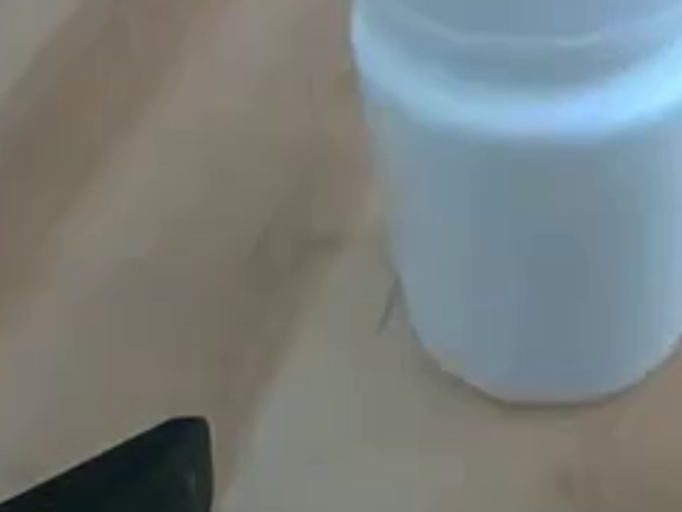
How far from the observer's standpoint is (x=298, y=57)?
173mm

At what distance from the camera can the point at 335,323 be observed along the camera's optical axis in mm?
133

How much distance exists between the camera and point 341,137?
0.518ft

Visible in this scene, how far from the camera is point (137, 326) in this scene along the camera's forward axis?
13.9 cm

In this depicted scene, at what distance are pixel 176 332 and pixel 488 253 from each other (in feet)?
0.194

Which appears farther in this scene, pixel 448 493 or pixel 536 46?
pixel 448 493

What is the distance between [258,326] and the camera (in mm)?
135

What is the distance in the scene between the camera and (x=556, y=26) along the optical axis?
7.3cm

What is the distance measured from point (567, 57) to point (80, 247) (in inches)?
3.87

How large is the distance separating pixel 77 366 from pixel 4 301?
20 mm

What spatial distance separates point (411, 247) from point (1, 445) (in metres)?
0.066

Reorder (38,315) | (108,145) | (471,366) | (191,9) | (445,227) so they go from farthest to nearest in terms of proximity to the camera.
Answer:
(191,9), (108,145), (38,315), (471,366), (445,227)

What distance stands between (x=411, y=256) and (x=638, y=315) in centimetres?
2.8

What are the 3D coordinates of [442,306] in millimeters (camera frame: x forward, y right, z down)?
(108, 12, 6)

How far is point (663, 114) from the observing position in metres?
0.081

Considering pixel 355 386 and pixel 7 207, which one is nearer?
pixel 355 386

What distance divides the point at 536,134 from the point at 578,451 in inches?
1.96

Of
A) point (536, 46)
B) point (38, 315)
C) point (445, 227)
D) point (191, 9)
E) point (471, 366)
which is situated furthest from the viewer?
point (191, 9)

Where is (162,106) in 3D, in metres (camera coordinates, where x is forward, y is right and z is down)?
(0.172, -0.031, -0.026)

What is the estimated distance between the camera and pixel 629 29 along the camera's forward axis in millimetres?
74

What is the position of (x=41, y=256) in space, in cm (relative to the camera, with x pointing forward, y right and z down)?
(15.3, -4.7, 0.0)

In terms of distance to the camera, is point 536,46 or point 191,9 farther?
point 191,9

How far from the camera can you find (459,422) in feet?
0.390
